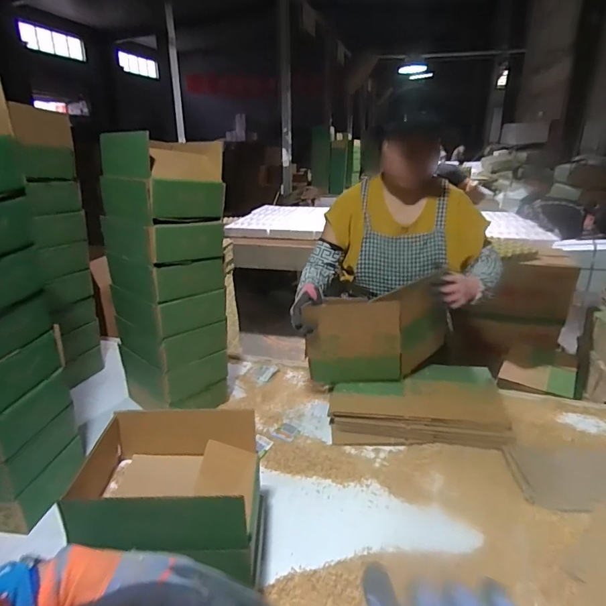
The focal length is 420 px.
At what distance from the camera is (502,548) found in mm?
734

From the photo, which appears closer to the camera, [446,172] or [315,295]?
[315,295]

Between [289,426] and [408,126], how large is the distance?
2.773 ft

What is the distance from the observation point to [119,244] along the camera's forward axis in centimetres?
108.3

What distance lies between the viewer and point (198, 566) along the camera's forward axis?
1.096 ft

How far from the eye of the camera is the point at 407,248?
1253 mm

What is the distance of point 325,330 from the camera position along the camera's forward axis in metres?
1.099

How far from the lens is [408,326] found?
1097mm

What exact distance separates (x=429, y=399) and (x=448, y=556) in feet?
1.408

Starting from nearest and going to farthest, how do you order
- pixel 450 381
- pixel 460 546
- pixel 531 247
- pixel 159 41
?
pixel 460 546
pixel 450 381
pixel 531 247
pixel 159 41

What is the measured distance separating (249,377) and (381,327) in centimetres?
49.3

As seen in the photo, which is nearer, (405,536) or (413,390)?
(405,536)

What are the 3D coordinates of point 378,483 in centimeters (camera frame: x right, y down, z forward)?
(16.7, 40.0, 93.5)

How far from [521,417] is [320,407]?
52.6 centimetres

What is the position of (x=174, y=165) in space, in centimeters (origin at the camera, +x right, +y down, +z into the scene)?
(-30.5, -32.6, 100.3)

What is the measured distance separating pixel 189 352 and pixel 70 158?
727 millimetres

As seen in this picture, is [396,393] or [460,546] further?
[396,393]

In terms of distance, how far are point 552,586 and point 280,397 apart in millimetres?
777

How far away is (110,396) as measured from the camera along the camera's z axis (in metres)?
1.336

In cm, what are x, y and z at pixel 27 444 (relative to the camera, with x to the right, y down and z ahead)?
(-54.6, 27.9, 83.5)

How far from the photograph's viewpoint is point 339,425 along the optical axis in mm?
1101

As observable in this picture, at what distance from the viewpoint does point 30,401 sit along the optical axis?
2.743ft

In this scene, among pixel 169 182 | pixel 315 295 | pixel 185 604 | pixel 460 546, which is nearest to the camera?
pixel 185 604
